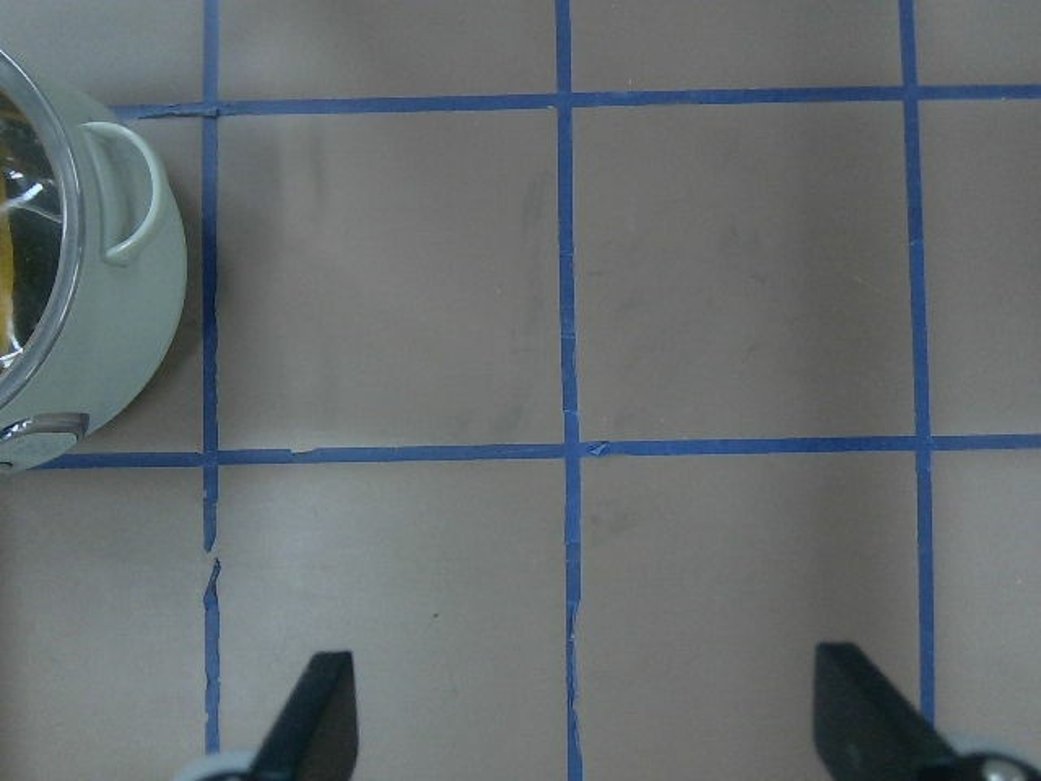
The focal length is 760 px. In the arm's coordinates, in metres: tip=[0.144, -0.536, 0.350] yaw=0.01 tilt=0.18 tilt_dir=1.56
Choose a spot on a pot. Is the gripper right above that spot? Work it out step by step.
Pot: pixel (91, 231)
Spot straight below the gripper: (545, 520)
Gap right in the image ≈ -0.231 m
Gap up in the image ≈ 0.162 m
Image right, in the arm's axes = (cos(yaw), sin(yaw)) = (cos(0.01), sin(0.01)) = (1.000, 0.010)
Image up, in the arm's axes = (-sin(yaw), cos(yaw)) = (-0.010, 1.000)
Move = gap right * image right + gap up * image up = -0.231 * (1.000, 0.010) + 0.162 * (-0.010, 1.000) = (-0.233, 0.160) m
Target = tip + move = (0.144, -0.536) + (-0.233, 0.160) = (-0.089, -0.376) m
Distance to move = sqrt((-0.233)^2 + 0.160^2) = 0.283 m
Lined up (within 0.02 m)? 0.283 >= 0.02, so no
